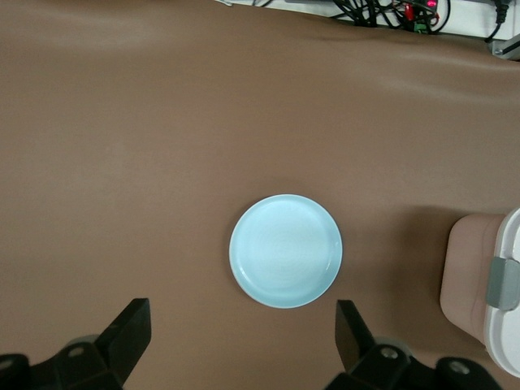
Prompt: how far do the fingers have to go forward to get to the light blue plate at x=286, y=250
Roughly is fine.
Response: 36 cm

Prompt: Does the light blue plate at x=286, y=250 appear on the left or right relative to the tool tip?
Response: Right

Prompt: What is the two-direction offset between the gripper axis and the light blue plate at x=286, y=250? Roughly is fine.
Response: 5 cm to the right; 6 cm down

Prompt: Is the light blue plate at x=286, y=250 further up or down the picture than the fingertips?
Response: Up

